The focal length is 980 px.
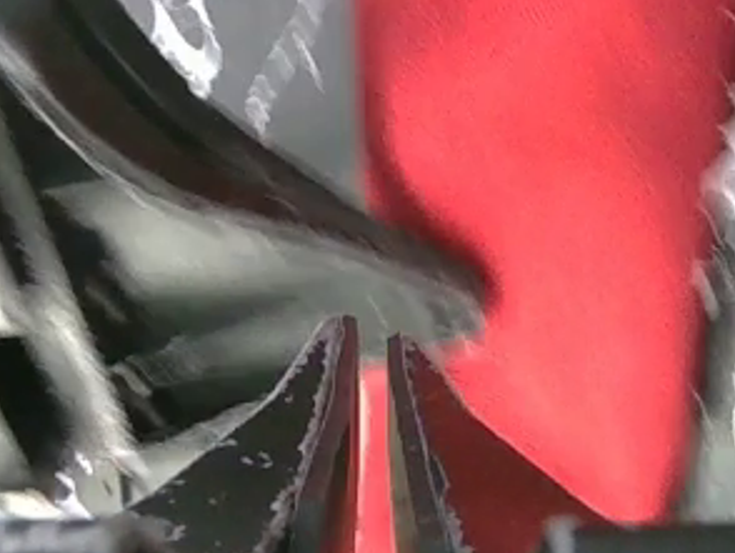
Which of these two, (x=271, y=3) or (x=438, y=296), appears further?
(x=271, y=3)

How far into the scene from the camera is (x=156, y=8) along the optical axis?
0.940 feet

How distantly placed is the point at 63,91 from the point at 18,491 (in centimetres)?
8.2

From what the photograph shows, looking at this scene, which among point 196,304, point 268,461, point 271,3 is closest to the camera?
point 268,461

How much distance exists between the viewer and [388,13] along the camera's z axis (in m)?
0.21

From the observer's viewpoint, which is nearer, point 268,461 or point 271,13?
point 268,461

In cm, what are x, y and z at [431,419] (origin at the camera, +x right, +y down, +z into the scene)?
(0.7, 1.5, 10.3)

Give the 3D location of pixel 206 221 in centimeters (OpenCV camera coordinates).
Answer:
(-2.9, -1.0, 17.8)

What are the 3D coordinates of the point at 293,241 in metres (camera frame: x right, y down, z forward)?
(-0.014, -0.007, 0.190)

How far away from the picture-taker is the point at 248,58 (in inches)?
10.50

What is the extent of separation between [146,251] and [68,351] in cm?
2.4

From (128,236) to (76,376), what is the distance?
1.17 inches

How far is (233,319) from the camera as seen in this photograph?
20.2 cm

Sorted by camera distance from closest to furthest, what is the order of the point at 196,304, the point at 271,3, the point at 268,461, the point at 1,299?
the point at 268,461
the point at 1,299
the point at 196,304
the point at 271,3

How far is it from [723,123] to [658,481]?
0.281 ft

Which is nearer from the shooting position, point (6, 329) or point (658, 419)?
point (6, 329)

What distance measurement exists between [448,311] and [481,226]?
20 millimetres

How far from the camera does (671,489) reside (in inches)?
8.79

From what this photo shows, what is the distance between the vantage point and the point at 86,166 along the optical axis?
0.560 ft

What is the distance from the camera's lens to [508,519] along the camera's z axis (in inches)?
3.10

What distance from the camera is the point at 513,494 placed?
0.09 meters

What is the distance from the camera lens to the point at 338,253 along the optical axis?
0.20 m

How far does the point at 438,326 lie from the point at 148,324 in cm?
6.3
